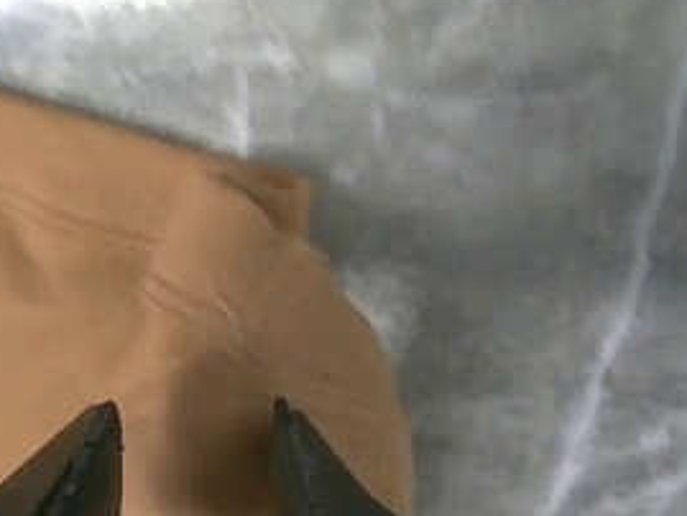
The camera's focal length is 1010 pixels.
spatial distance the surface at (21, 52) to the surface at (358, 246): 0.07m
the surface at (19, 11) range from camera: 0.18m
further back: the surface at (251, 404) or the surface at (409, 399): the surface at (409, 399)
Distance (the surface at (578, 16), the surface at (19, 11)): 0.10m
